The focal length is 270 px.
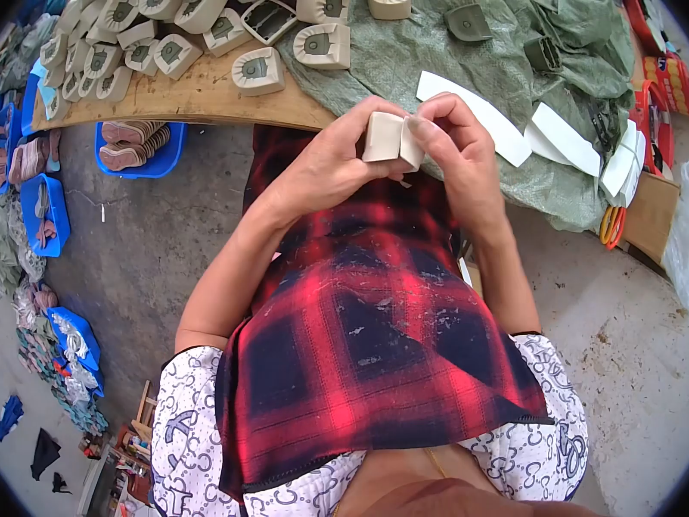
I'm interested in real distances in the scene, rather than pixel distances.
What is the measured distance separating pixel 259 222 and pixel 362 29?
23.2 cm

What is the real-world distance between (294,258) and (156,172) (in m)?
0.795

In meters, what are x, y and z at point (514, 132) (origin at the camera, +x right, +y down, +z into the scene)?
(0.215, -0.158, 0.256)

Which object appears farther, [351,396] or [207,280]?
[207,280]

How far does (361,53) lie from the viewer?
21.7cm

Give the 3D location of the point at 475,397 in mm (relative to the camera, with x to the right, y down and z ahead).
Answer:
(75, 80, 123)

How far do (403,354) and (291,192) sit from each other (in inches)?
5.83

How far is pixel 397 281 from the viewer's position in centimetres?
20.3

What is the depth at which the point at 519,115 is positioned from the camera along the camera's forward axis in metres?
0.240

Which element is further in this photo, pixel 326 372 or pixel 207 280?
pixel 207 280

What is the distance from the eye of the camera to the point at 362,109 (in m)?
0.186

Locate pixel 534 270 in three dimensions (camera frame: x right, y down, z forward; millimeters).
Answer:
(598, 40, 676)

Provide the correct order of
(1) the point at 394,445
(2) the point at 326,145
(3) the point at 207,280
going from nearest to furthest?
(1) the point at 394,445 → (2) the point at 326,145 → (3) the point at 207,280

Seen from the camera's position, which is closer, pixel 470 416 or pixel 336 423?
pixel 470 416

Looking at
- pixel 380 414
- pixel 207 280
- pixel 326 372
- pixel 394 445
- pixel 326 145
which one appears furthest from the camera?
pixel 207 280

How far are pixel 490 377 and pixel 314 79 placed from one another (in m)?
0.323

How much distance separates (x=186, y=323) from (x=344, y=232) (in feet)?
0.704

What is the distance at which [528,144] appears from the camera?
261mm

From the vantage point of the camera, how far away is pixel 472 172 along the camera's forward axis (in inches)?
7.41

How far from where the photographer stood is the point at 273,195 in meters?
0.213

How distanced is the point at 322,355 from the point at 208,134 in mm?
1007

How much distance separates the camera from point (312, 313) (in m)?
0.173

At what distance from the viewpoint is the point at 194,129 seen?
830mm
